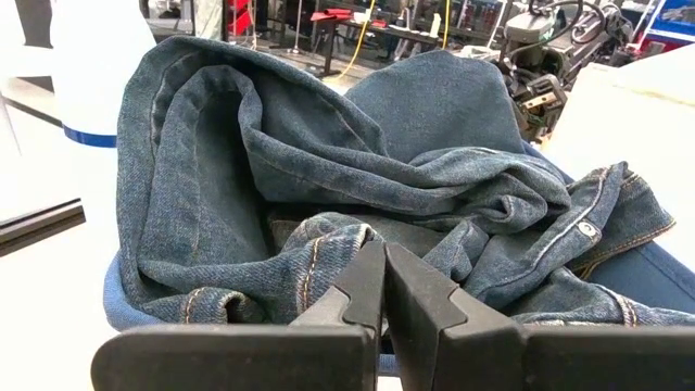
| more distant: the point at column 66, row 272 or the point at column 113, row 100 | the point at column 66, row 272 |
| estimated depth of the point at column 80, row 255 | 0.290 m |
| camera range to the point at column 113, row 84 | 0.216 m |
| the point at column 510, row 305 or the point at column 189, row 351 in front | the point at column 189, row 351 |
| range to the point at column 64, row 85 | 0.210 m |
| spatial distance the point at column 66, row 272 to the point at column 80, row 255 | 0.022 m |
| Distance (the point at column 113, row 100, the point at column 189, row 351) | 0.240 m |
